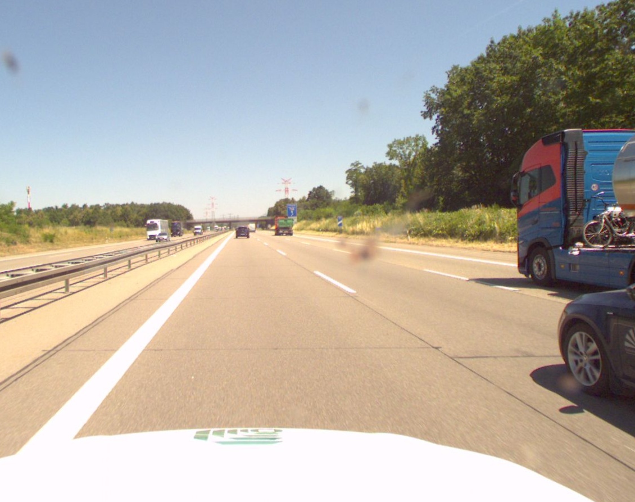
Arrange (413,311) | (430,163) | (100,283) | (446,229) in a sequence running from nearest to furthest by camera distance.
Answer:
(413,311) → (100,283) → (446,229) → (430,163)

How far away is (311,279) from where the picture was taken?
1588cm

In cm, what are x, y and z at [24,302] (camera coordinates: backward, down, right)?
(-1103, 113, -637)

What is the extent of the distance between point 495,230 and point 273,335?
30889mm

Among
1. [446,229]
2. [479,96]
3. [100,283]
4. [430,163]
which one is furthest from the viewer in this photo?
[430,163]

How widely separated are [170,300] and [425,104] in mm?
63907

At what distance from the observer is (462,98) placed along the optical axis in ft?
192

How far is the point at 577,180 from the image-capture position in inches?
507

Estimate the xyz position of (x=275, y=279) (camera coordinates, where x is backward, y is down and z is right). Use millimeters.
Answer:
(-15933, 802, -1318)

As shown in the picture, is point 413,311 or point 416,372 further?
point 413,311

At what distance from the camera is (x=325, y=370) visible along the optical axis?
19.3 ft

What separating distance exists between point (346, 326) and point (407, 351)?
67.6 inches

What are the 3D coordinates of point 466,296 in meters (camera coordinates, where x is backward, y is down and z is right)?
(-12.00, 0.91, 2.96)

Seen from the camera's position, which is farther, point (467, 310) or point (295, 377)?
point (467, 310)

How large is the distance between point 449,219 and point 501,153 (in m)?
19.4

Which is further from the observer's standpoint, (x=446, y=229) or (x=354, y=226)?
(x=354, y=226)

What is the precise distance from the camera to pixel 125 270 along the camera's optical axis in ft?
64.9

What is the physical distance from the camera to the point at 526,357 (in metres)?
6.66

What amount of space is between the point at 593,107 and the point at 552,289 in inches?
1388

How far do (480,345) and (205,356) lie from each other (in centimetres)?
343

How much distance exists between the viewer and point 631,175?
12623mm

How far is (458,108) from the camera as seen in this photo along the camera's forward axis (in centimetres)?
5963

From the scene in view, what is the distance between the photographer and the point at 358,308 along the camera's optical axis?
10.3m
